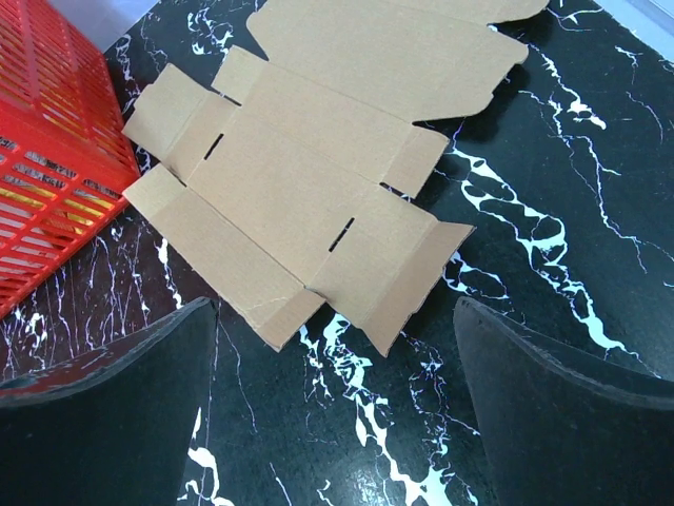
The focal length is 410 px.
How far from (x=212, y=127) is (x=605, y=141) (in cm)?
32.7

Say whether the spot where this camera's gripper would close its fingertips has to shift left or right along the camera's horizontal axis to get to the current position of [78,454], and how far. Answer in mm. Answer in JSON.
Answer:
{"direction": "left", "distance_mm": 44}

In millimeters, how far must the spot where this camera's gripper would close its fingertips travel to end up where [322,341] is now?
142

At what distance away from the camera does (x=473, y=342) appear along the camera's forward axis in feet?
0.420

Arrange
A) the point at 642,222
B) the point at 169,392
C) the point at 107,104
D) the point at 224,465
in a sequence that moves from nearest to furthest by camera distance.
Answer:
the point at 169,392, the point at 642,222, the point at 224,465, the point at 107,104

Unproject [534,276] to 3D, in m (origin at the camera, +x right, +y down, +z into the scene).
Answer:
(0.112, 0.011, 0.238)

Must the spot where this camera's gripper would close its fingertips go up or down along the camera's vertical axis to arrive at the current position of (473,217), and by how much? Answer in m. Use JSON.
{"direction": "up", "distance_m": 0.045}

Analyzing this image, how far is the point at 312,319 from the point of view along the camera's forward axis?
11.56 inches

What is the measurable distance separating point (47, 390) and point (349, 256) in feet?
0.756

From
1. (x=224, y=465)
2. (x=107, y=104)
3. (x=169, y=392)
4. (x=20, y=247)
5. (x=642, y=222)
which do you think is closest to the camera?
(x=169, y=392)

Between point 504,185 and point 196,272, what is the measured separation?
0.835 ft

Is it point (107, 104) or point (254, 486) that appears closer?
point (254, 486)

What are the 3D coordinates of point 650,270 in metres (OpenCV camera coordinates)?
(0.162, 0.007, 0.214)

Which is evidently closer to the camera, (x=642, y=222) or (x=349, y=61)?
(x=642, y=222)

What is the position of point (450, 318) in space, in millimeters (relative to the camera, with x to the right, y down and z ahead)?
(67, 37, 252)

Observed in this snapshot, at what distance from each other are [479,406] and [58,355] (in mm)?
434

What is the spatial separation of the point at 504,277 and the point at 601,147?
96 millimetres

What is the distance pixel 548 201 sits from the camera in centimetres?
24.6

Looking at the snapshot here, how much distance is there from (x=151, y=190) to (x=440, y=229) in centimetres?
27.6

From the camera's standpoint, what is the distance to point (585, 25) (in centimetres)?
26.6

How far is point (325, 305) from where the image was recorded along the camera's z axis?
11.52 inches

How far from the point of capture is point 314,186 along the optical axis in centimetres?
32.4

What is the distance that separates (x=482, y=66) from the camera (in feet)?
0.916

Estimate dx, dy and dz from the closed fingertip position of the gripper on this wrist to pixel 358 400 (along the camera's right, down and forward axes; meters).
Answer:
(0.013, 0.071, 0.114)

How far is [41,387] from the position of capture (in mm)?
72

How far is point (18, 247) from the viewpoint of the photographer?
389 mm

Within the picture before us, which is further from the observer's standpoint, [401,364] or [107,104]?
[107,104]
